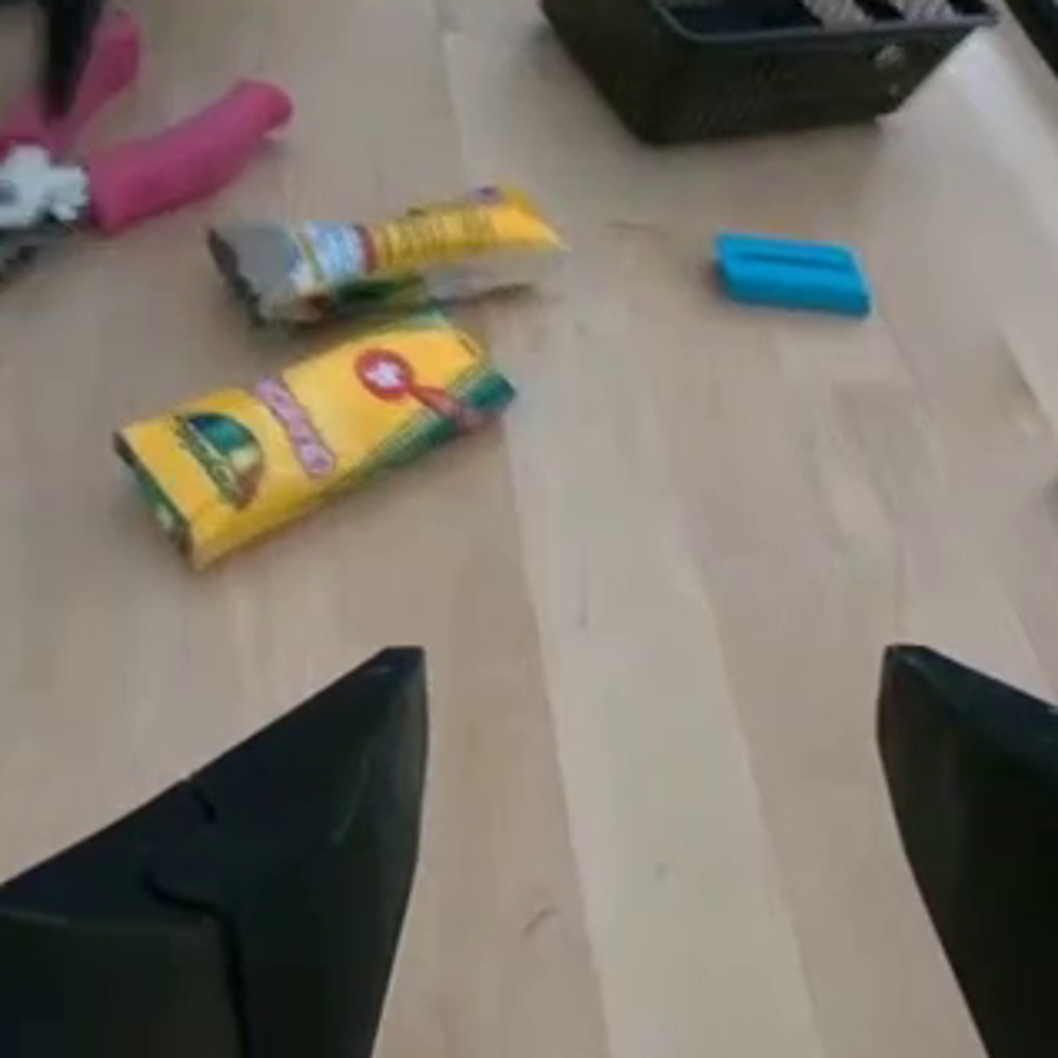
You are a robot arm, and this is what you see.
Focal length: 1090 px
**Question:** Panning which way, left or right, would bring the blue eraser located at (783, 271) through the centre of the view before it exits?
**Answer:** right

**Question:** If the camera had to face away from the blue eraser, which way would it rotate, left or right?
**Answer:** left

